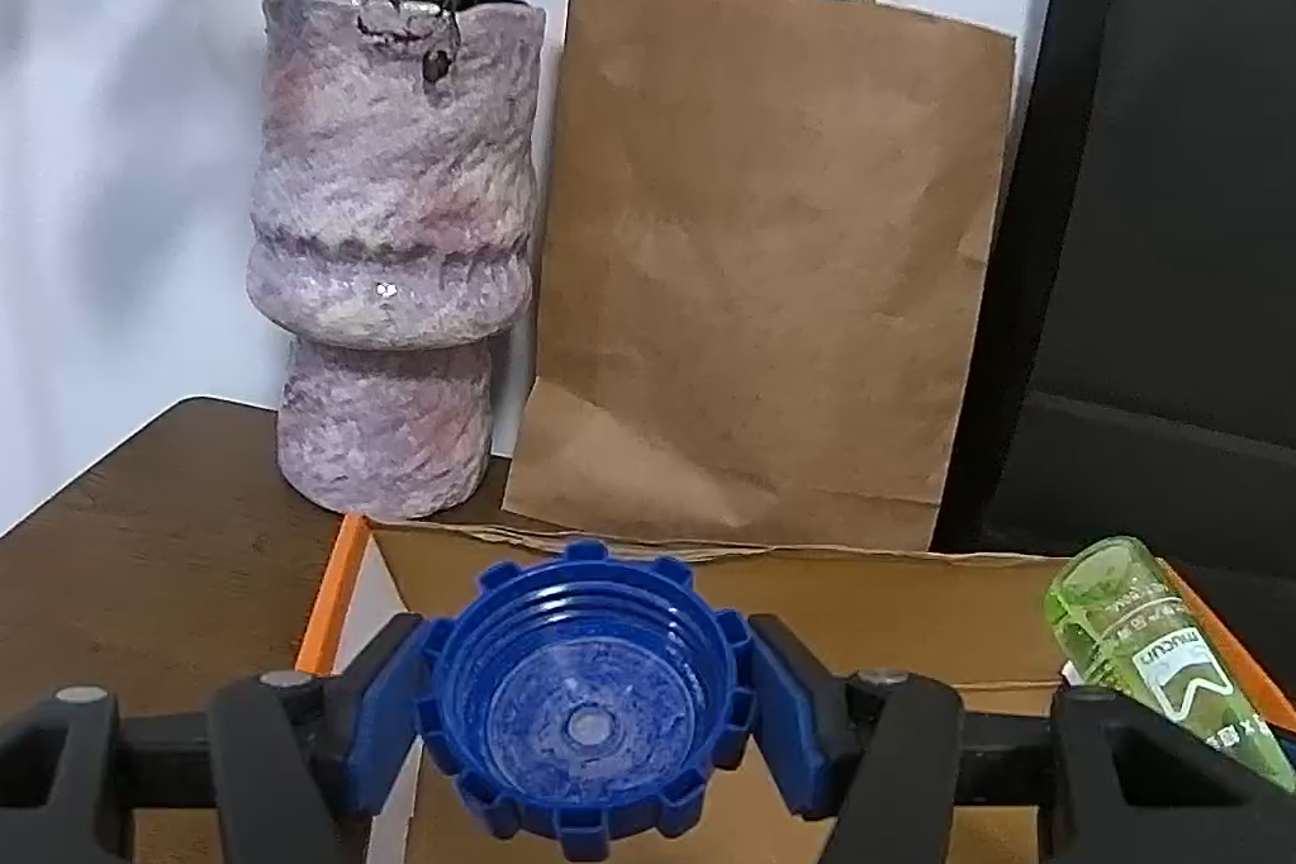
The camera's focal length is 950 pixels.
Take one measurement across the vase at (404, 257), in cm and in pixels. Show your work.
Physical span ≈ 12.6 cm
Opposite edges: (253, 249), (530, 265)
Apparent span = √((530 - 253)² + (265 - 249)²) = 277 px
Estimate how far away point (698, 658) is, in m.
0.144
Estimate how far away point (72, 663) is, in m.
0.321
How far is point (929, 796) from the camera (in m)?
0.076
